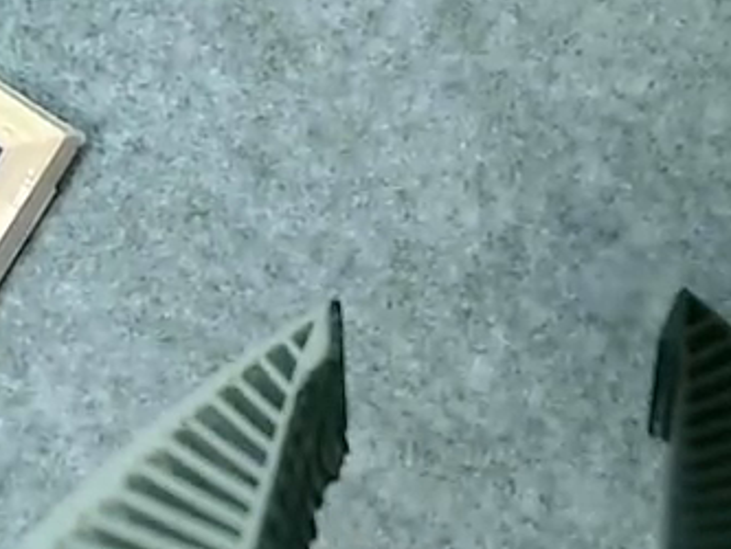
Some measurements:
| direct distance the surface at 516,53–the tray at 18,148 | 0.095 m |
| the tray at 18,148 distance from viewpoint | 0.191 m |
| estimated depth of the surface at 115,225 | 0.198 m |
